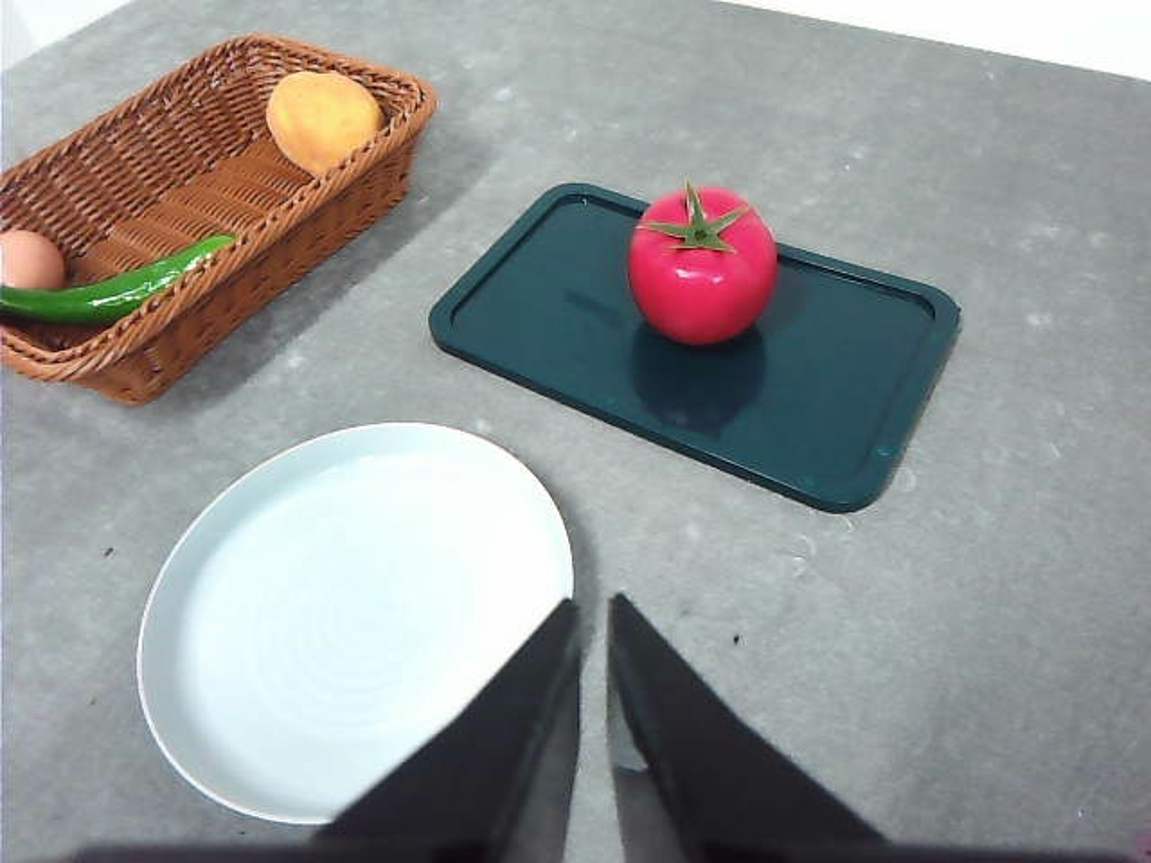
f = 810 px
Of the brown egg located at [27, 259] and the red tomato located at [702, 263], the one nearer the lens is the red tomato.
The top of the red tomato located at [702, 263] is 7.1 cm above the table.
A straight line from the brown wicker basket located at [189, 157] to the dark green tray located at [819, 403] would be 45.7 cm long.
